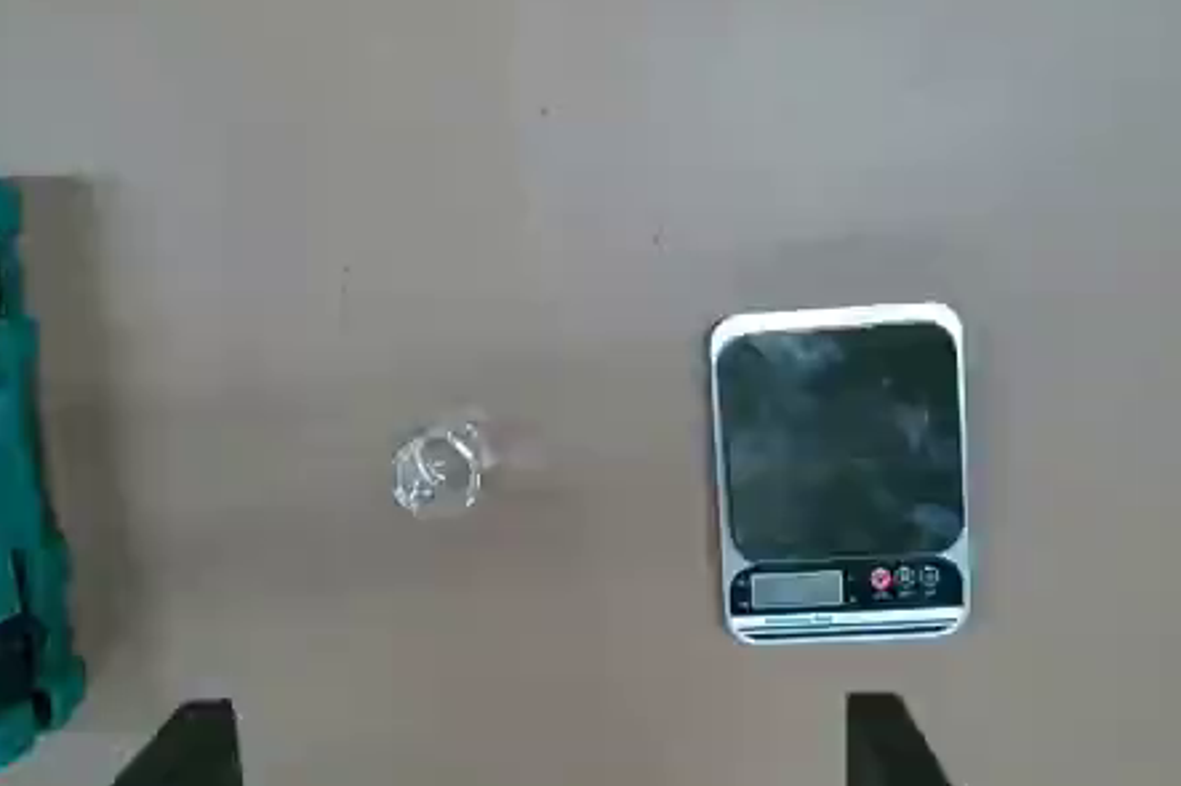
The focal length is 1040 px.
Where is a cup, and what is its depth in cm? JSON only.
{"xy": [438, 472], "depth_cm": 64.6}
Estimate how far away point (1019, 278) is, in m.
0.61
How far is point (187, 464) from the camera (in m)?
0.66
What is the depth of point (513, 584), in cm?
65.6
